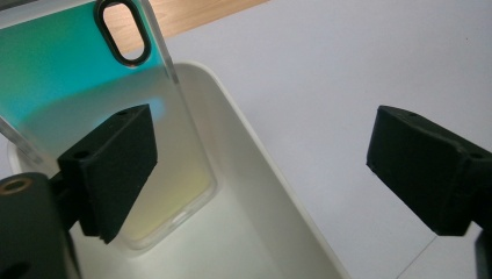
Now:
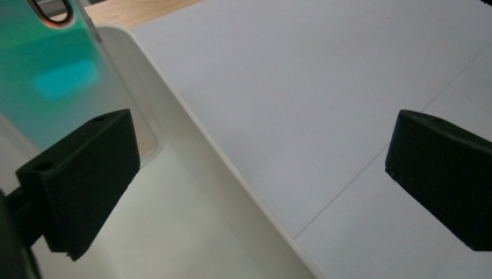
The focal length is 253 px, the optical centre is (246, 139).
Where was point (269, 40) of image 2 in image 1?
[335, 58]
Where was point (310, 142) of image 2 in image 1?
[381, 191]
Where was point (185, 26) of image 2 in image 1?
[242, 33]
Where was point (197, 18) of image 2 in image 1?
[256, 24]
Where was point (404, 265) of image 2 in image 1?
out of view
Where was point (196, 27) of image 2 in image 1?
[254, 36]
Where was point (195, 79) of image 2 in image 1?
[254, 102]
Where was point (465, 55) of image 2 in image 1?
out of view
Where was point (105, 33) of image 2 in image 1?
[180, 70]
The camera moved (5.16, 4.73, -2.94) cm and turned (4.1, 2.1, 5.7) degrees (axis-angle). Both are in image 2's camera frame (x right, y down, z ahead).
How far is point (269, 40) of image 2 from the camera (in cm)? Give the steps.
Match in image 1: (335, 58)
Lens distortion: small
Corrected for the turn = (335, 58) rotated by (-4.1, -2.1, -5.7) degrees = (316, 71)
Shift in x = 316 − 269 = 47 px
Pixels from centre = 316 − 246 = 70 px
Depth = (focal length × move right − pixels from centre × move ahead) ÷ shift = (253 × 5.16 − 70 × (-2.94)) ÷ 47 = (1305.48 − (-205.8)) ÷ 47 = 1511.28 ÷ 47 = 32.2 cm
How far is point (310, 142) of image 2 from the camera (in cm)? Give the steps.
Match in image 1: (381, 191)
Lens distortion: small
Corrected for the turn = (381, 191) rotated by (-4.1, -2.1, -5.7) degrees = (377, 196)
Shift in x = 377 − 310 = 67 px
Pixels from centre = 377 − 246 = 131 px
Depth = (focal length × move right − pixels from centre × move ahead) ÷ shift = (253 × 5.16 − 131 × (-2.94)) ÷ 67 = (1305.48 − (-385.14)) ÷ 67 = 1690.62 ÷ 67 = 25.2 cm
